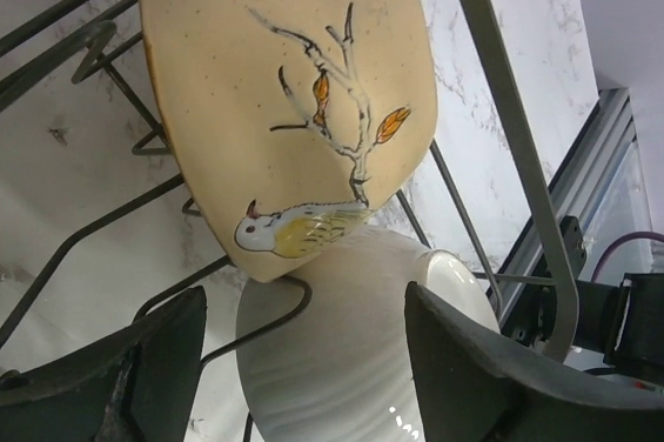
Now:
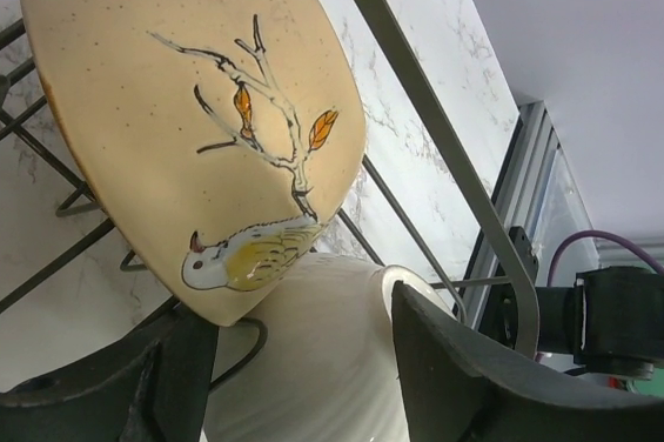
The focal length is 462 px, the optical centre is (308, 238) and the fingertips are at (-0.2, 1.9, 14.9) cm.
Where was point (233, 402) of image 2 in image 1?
[268, 351]
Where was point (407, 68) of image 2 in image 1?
[490, 51]
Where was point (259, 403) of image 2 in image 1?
[291, 356]
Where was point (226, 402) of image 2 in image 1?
[262, 350]
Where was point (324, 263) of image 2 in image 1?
[373, 236]
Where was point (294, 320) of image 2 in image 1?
[336, 286]
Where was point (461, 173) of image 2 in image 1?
[523, 160]
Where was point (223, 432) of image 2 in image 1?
[255, 375]
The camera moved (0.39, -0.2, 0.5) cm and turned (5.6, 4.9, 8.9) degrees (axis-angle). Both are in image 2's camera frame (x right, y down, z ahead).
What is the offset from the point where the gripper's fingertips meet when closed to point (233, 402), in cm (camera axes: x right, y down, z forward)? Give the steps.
In image 1: (268, 351)
Lens distortion: small
Without the rotation = (268, 351) rotated by (-5.6, -4.9, -8.9) degrees = (248, 410)
Shift in x = 248 − 233 = 15 px
Pixels from centre = 248 − 308 = -60 px
Depth = (focal length × move right − pixels from centre × move ahead) / shift = (462 × 0.39 − (-60) × 0.5) / 15 = (180.18 − (-30)) / 15 = 210.18 / 15 = 14.0 cm
Right of the camera = (x − centre x) × depth / focal length = (233 − 308) × 14.0 / 462 = -2.3 cm
Down from the camera = (y − centre y) × depth / focal length = (402 − 238) × 14.0 / 462 = 5.0 cm
Offset = (right, down, depth) − fingertips = (-2.3, 5.0, 14.0) − (-0.2, 1.9, 14.9) = (-2.1, 3.1, -0.9) cm
Between the fingers? maybe
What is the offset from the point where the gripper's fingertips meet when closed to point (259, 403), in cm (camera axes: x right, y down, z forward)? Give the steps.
In image 1: (291, 356)
Lens distortion: small
Without the rotation = (291, 356) rotated by (-5.6, -4.9, -8.9) degrees = (273, 410)
Shift in x = 273 − 259 = 14 px
Pixels from centre = 273 − 308 = -35 px
Depth = (focal length × move right − pixels from centre × move ahead) / shift = (462 × 0.39 − (-35) × 0.5) / 14 = (180.18 − (-17.5)) / 14 = 197.68 / 14 = 14.1 cm
Right of the camera = (x − centre x) × depth / focal length = (259 − 308) × 14.1 / 462 = -1.5 cm
Down from the camera = (y − centre y) × depth / focal length = (403 − 238) × 14.1 / 462 = 5.0 cm
Offset = (right, down, depth) − fingertips = (-1.5, 5.0, 14.1) − (-0.2, 1.9, 14.9) = (-1.3, 3.1, -0.8) cm
Between the fingers? maybe
